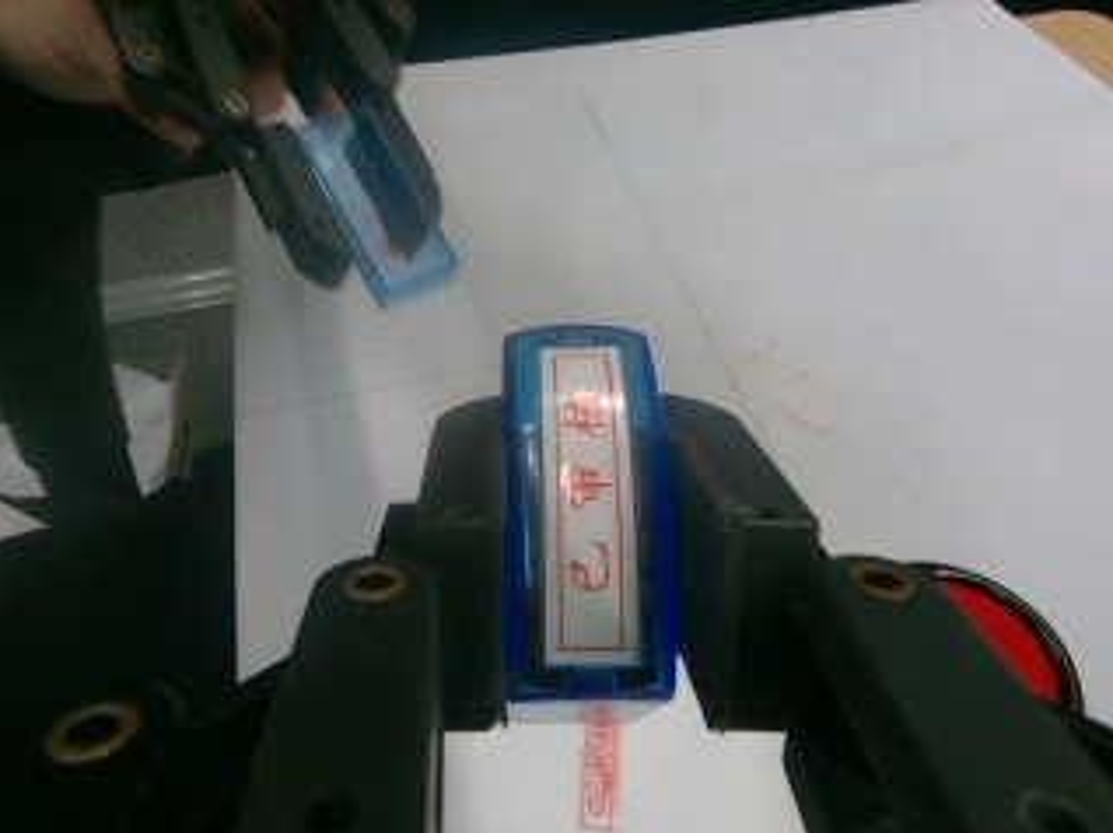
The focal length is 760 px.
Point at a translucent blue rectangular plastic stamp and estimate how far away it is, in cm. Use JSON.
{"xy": [397, 243], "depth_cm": 20.3}
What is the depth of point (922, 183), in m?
0.38
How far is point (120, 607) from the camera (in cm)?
26.7
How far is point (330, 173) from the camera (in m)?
0.20
